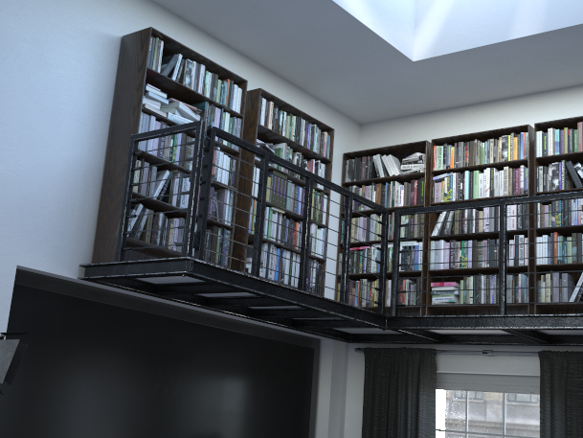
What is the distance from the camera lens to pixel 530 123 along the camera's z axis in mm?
7223

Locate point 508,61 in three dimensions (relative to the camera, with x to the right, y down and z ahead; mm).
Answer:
(1681, -1220, 6689)

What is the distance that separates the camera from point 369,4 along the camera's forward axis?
20.7ft

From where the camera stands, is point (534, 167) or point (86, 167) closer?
point (86, 167)

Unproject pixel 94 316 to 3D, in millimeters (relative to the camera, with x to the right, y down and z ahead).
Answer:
(-1302, 646, 5547)

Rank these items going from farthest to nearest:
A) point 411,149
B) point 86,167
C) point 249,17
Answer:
point 411,149 > point 249,17 > point 86,167

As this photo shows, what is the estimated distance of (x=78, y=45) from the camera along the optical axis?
5472 millimetres

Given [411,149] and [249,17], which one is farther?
[411,149]

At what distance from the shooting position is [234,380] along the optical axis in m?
6.63

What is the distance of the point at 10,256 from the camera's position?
4917 millimetres

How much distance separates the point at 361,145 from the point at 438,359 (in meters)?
2.20

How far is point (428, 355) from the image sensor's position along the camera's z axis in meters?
7.17

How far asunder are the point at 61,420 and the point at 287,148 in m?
2.76

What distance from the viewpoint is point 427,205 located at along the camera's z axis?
7.34 m

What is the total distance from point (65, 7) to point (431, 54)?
2873 mm

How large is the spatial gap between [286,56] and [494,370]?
9.86ft

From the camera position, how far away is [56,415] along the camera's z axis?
5245mm

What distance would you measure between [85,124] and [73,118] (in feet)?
0.35

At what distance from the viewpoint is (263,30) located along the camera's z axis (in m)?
6.40

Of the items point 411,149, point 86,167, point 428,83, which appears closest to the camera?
point 86,167

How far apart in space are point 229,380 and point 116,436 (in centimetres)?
120

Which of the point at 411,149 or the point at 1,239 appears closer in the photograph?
the point at 1,239

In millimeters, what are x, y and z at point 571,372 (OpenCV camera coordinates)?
(2051, 1125, 6448)
